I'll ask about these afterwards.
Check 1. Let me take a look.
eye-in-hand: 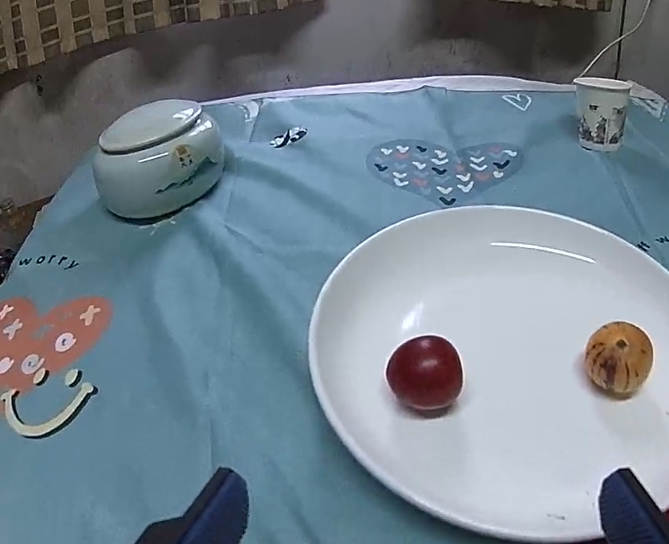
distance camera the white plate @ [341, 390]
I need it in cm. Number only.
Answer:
25.6
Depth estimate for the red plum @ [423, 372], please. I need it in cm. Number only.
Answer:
23.7
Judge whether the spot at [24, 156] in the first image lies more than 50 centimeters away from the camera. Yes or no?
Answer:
Yes.
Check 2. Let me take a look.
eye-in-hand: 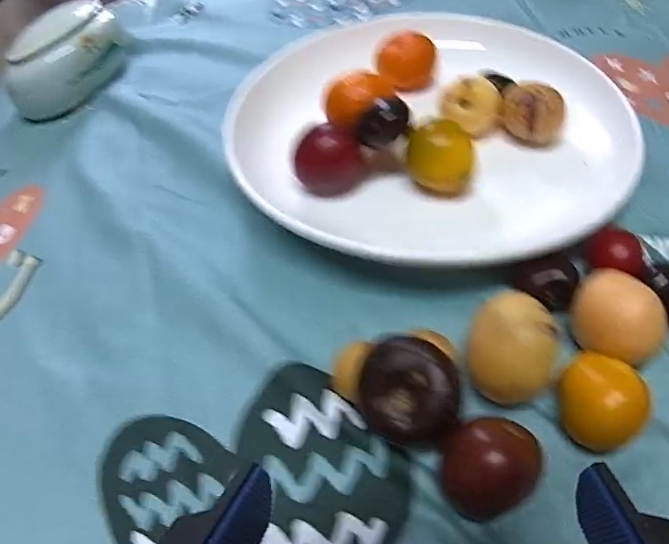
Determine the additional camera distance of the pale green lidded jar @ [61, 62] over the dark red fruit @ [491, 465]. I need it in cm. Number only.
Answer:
22.7
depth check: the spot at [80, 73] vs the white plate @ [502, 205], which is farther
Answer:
spot at [80, 73]
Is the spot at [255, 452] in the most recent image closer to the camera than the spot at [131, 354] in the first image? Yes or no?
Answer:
Yes.
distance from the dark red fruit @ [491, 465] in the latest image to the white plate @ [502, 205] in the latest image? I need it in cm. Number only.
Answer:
15.4
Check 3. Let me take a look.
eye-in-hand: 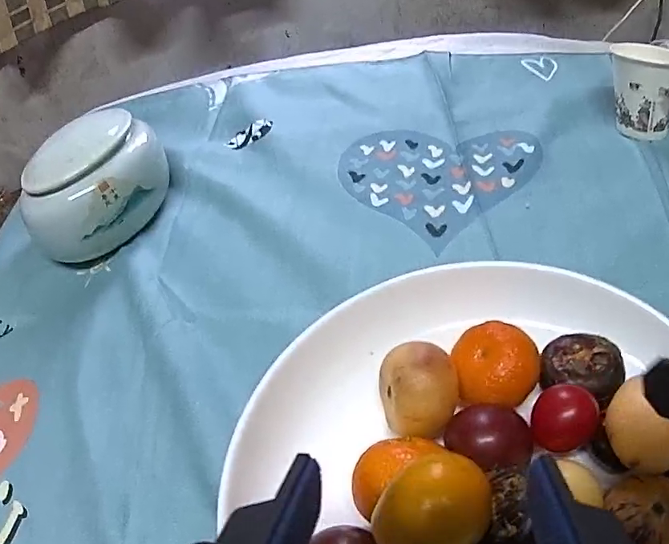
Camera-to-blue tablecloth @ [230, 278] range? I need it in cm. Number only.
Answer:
32.9
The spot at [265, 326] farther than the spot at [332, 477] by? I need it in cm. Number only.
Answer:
7.7
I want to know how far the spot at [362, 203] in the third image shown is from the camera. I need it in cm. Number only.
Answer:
36.3
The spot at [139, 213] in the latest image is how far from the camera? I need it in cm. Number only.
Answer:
37.1
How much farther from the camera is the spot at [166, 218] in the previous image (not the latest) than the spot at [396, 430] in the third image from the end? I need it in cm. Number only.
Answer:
4.3
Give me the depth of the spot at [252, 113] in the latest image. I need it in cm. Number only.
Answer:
48.2
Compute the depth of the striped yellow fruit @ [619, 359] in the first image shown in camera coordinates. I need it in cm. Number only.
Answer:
23.5
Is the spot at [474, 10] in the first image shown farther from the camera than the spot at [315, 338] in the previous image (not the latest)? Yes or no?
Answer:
Yes.
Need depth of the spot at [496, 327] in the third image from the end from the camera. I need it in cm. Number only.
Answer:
30.1
